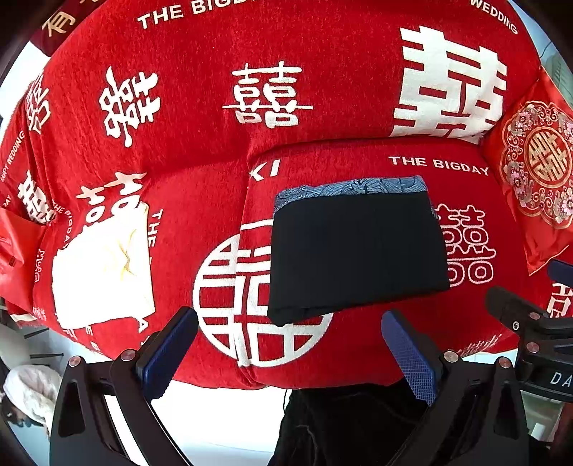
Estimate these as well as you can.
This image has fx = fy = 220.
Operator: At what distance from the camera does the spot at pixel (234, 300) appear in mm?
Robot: 403 mm
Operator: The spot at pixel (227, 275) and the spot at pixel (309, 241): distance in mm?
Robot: 193 mm
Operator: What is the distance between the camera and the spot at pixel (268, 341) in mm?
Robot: 367 mm
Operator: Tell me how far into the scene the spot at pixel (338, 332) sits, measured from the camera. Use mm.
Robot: 340 mm
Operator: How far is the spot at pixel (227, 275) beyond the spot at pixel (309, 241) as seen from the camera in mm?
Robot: 102 mm
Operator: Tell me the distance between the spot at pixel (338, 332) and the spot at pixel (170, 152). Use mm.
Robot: 551 mm
